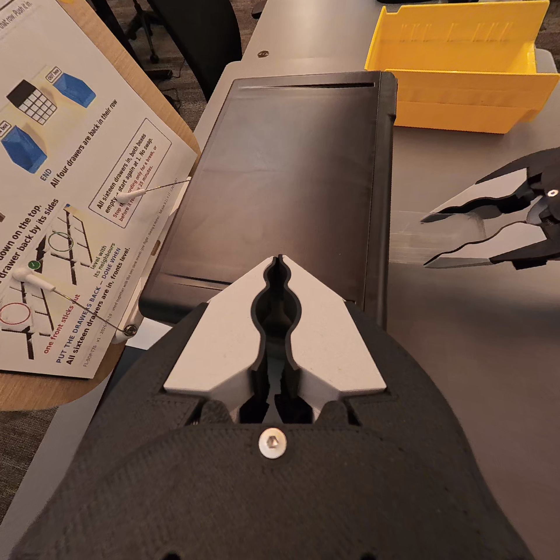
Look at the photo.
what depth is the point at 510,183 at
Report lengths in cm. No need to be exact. 23 centimetres
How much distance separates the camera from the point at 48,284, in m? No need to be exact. 0.18 metres
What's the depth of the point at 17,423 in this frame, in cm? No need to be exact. 110 centimetres
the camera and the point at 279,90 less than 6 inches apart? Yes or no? no
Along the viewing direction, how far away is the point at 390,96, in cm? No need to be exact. 20 centimetres
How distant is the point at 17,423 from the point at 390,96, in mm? 1804 millimetres
